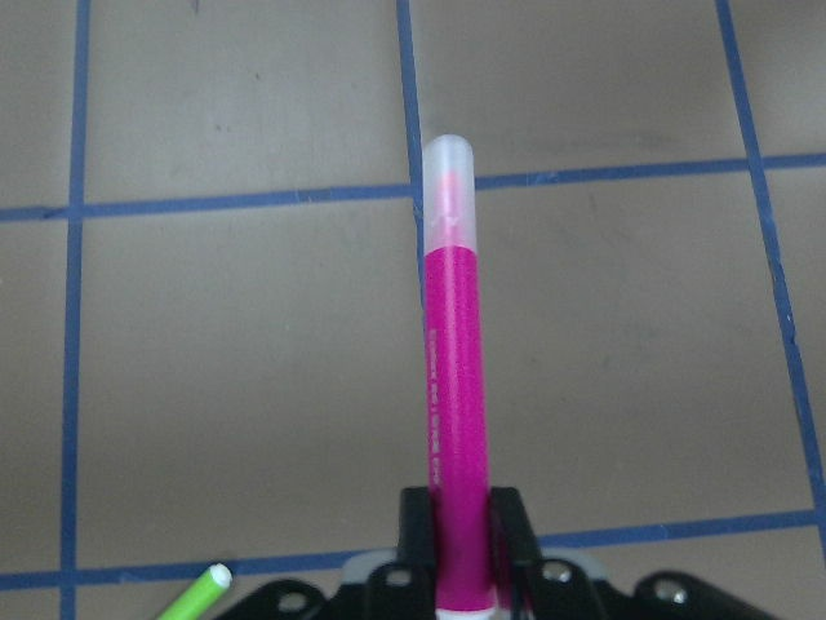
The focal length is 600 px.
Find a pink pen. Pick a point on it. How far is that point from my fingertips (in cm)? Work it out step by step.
Where the fingertips would meet: pixel (459, 526), depth ≈ 16.0 cm
Pink pen: pixel (457, 442), depth ≈ 14.8 cm
Ahead = object depth − fingertip depth = 14.8 − 16.0 = -1.2 cm
Right of the fingertips ≈ -0.1 cm
Down from the fingertips ≈ -2.5 cm
Distance = √(ahead² + right² + down²) = √((-1.2)² + (-0.1)² + (-2.5)²) = 2.8 cm
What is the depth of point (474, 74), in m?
0.438
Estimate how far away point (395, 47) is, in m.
0.442
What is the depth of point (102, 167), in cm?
42.6
